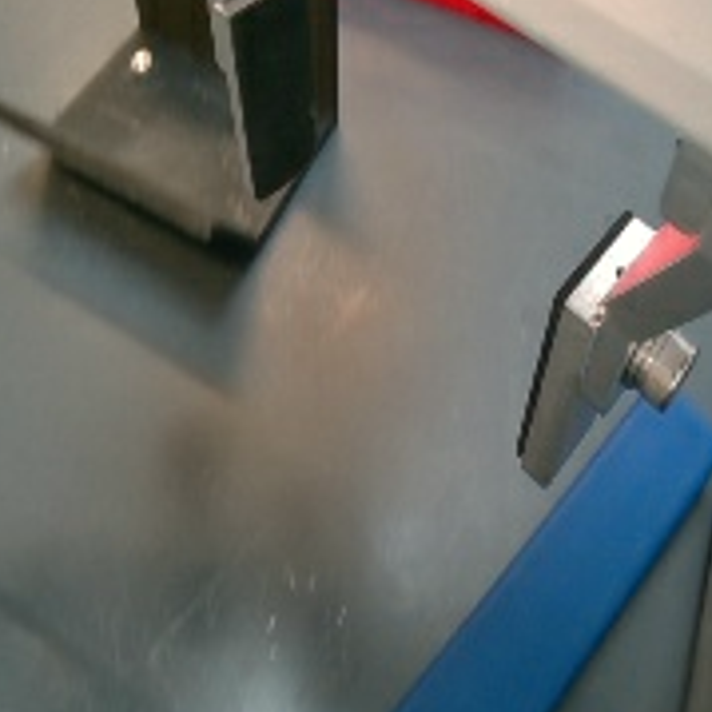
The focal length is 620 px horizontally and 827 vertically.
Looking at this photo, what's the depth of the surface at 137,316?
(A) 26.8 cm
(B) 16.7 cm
(A)
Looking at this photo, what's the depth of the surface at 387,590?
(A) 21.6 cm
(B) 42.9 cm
(A)
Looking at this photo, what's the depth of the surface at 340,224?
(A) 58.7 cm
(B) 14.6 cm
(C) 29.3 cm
(C)
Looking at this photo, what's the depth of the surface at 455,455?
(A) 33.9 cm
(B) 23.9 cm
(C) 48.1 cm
(B)
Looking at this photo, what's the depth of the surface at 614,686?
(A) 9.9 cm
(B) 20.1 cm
(B)
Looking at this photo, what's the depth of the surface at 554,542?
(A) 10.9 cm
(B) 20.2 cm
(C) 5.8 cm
(B)
